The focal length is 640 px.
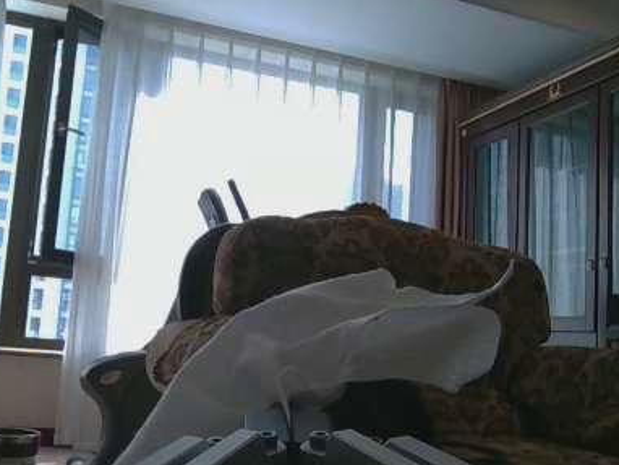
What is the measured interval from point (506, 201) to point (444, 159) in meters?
0.60

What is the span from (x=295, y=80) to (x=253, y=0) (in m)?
0.60

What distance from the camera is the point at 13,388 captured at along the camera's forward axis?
9.733 ft

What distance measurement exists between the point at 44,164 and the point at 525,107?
8.300 ft

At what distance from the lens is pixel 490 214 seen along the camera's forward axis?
3.73 metres

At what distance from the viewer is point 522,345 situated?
1.73m

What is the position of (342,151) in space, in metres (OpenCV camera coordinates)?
(0.186, -0.469, 3.789)

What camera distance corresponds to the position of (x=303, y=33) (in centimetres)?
356.7

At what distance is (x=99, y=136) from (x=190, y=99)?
544 mm

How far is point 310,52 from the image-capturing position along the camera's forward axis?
12.402ft

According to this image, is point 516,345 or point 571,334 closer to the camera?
point 516,345

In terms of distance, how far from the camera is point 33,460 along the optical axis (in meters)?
1.96

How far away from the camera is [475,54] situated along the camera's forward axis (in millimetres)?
3683

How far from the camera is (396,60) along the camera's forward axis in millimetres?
3866

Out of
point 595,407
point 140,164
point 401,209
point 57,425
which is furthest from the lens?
point 401,209

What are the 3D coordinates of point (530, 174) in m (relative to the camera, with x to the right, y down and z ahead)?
(1.130, -0.294, 3.393)

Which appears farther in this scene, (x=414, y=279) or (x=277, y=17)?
(x=277, y=17)
